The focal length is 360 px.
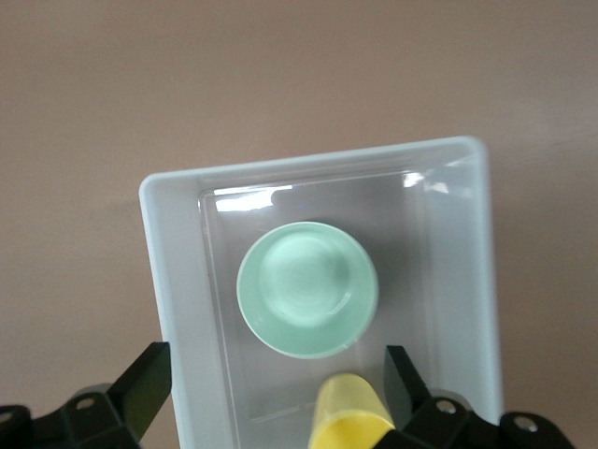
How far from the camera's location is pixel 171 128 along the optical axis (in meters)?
0.347

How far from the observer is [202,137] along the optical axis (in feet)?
1.140

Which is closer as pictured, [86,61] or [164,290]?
[164,290]

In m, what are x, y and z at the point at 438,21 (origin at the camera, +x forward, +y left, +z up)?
(0.336, -0.128, 0.194)

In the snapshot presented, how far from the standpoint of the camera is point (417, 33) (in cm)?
33.7

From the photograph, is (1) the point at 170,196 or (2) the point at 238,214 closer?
(1) the point at 170,196

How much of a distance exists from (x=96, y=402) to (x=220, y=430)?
0.278 metres

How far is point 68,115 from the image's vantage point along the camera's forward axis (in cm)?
34.8

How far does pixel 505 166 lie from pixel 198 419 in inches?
14.07

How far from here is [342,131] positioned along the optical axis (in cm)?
34.5

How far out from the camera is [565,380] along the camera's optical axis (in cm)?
35.8

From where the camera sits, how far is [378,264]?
35.4 centimetres

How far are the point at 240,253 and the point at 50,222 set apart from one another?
191mm

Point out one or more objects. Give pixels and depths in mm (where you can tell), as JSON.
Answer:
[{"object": "bowl", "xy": [306, 287], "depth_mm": 357}, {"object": "clear bin", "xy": [155, 271]}]

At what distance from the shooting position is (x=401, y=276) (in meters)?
0.355

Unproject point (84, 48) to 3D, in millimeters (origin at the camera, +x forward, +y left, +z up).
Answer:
(344, 208, 173)

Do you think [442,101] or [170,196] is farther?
[442,101]

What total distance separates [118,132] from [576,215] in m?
0.450
